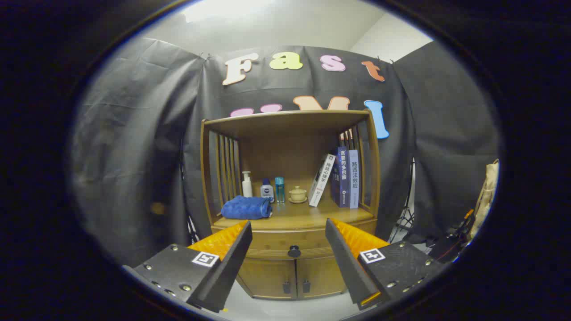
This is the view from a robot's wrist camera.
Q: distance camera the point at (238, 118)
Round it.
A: Approx. 42 cm.
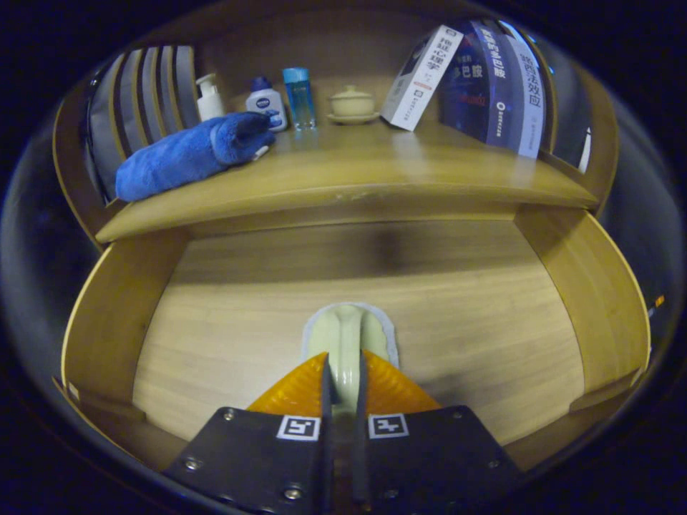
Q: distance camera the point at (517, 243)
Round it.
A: Approx. 25 cm.
